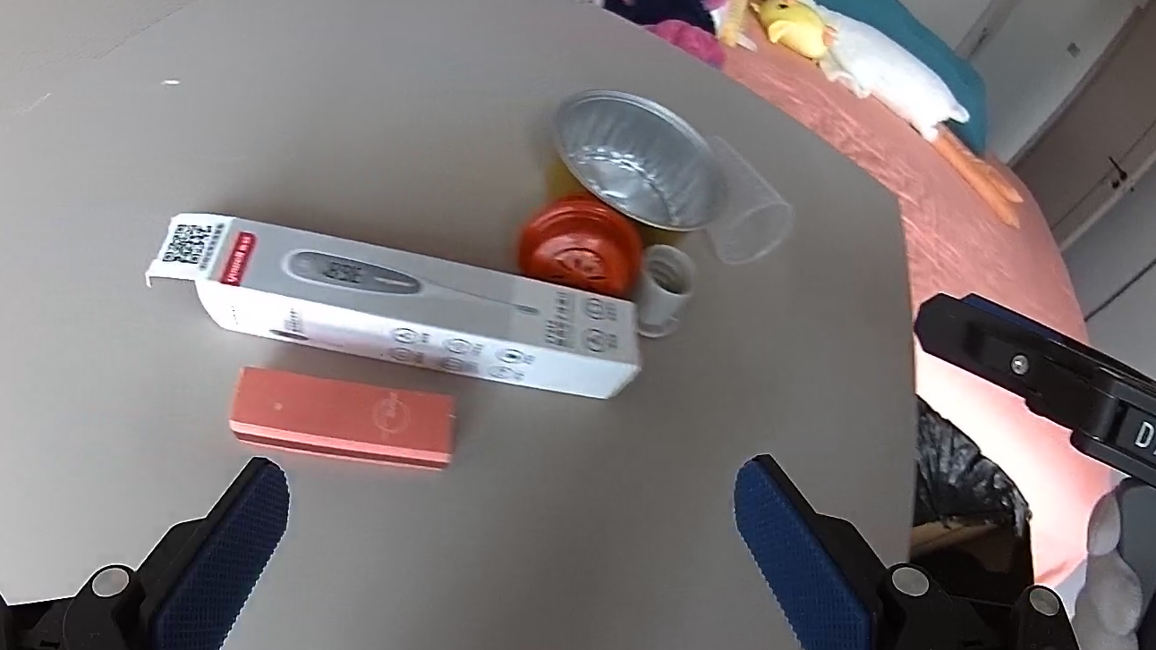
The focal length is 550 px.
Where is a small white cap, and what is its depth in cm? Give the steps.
Pixel: (667, 288)
Edge pixels: (655, 337), (673, 246)
Span in pixels = √((673 - 655)² + (337 - 246)²) = 93 px
True span ≈ 3.6 cm
Depth = focal length × true span / span in pixels = 550 × 3.6 / 93 = 21.3 cm
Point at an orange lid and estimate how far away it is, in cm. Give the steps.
Pixel: (580, 246)
Edge pixels: (521, 228), (642, 256)
Span in pixels = √((642 - 521)² + (256 - 228)²) = 124 px
True span ≈ 4.3 cm
Depth = focal length × true span / span in pixels = 550 × 4.3 / 124 = 19.1 cm
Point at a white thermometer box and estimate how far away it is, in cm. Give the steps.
Pixel: (405, 308)
Edge pixels: (385, 362), (406, 252)
Span in pixels = √((406 - 385)² + (362 - 252)²) = 112 px
True span ≈ 3.6 cm
Depth = focal length × true span / span in pixels = 550 × 3.6 / 112 = 17.7 cm
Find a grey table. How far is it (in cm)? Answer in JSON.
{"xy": [423, 648], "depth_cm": 13.9}
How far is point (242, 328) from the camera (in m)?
0.17
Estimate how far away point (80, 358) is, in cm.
14.8
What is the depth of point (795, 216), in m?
0.29
